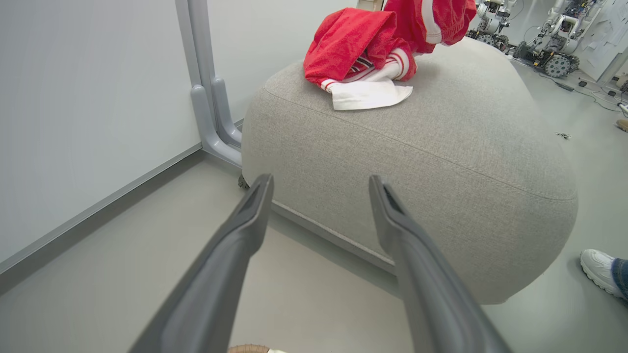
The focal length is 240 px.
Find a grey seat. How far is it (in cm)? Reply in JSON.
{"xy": [417, 161], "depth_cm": 33.1}
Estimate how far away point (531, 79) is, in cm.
200.6
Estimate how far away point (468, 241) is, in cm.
33.2
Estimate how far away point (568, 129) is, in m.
1.300
